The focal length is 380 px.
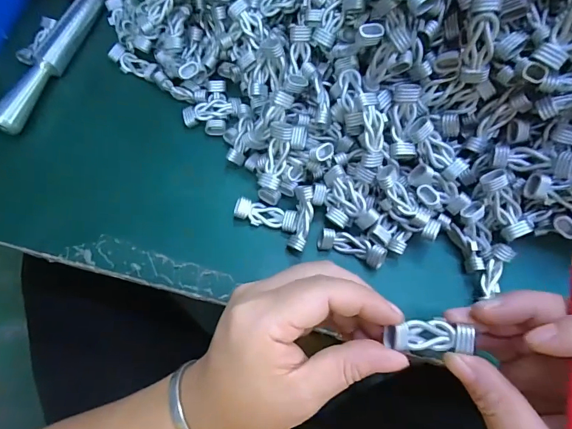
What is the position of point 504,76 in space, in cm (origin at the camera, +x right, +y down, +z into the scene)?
(12.5, -7.9, 22.6)

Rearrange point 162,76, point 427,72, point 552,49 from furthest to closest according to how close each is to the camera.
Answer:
point 162,76 → point 427,72 → point 552,49

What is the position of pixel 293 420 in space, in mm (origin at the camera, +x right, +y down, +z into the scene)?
(3, 98, 182)

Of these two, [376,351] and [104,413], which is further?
[104,413]

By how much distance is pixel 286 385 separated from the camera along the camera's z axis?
178 mm

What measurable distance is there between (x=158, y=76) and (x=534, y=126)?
26.4cm

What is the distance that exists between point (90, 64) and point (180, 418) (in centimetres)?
28.3

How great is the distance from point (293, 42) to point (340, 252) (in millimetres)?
151

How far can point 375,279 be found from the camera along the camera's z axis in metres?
0.27

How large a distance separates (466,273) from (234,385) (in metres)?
0.18

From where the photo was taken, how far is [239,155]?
28.0 centimetres

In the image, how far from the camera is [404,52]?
0.755 feet

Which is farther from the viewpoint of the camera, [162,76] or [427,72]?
[162,76]

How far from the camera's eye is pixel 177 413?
0.20m

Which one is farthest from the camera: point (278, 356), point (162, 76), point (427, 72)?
point (162, 76)

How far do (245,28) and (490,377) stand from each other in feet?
0.85

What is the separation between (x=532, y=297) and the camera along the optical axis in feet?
0.61

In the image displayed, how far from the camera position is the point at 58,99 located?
0.31 metres

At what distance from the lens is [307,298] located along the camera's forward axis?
0.575 ft

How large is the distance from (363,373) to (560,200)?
0.17m

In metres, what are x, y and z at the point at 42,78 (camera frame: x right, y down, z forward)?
(-0.189, -0.105, 0.291)

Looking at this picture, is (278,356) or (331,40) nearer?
(278,356)

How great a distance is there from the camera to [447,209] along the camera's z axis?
265mm
